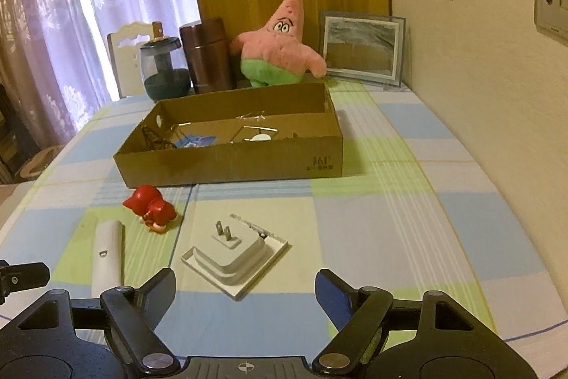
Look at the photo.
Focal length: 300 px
A grasp on the toy at x=146, y=202 requires a jaw opening of about 3.8 cm.
The estimated depth of the box at x=191, y=138 from the camera is 49.0 cm.
